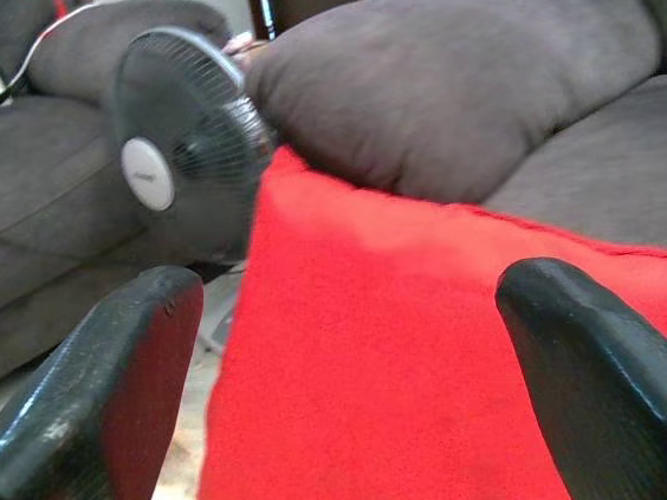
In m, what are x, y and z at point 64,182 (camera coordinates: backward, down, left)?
(-0.766, -0.109, 0.437)

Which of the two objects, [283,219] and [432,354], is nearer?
[432,354]

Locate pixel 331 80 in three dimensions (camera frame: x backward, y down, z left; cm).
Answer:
(-43.4, -15.2, 0.2)

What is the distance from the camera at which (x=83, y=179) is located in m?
0.783

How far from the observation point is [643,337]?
2.75 inches

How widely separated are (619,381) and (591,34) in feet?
2.162

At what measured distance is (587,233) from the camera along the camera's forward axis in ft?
1.190

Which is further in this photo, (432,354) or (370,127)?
(370,127)

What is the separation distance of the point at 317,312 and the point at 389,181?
13.6cm

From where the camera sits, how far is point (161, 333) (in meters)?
0.077

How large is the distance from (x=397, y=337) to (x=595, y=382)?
0.861ft

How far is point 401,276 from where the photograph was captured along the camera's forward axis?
0.336m

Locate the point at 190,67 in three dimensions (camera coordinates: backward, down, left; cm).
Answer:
(-60.2, -22.9, 18.0)

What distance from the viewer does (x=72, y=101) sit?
0.894 metres

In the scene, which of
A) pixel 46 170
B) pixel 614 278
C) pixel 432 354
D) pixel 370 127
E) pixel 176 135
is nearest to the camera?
pixel 614 278

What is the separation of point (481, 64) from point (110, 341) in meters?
0.464

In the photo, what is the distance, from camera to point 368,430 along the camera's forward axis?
334 millimetres

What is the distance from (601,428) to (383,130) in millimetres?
366

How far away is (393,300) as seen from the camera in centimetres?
33.6

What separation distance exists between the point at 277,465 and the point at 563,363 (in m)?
0.356

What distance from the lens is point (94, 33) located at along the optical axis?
2.880 feet

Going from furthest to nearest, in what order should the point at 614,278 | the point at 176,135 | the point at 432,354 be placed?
the point at 176,135, the point at 432,354, the point at 614,278

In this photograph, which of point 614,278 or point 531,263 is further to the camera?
point 614,278
